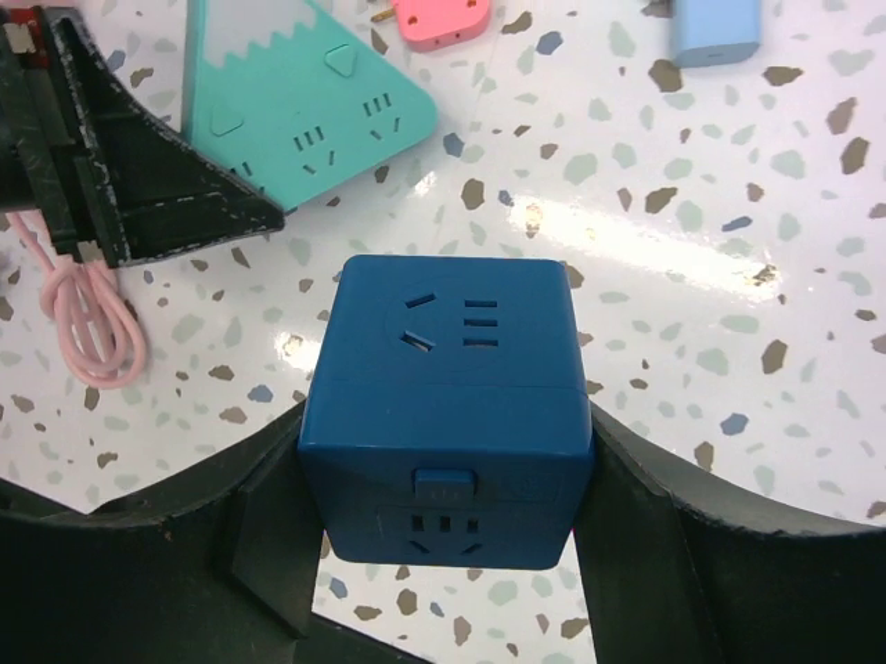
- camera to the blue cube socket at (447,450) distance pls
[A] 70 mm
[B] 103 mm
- B
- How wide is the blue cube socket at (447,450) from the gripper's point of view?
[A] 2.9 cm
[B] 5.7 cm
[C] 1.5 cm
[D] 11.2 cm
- B
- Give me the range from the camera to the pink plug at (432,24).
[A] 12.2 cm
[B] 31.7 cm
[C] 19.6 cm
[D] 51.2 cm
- B
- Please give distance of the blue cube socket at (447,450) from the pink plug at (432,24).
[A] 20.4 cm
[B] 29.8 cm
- B
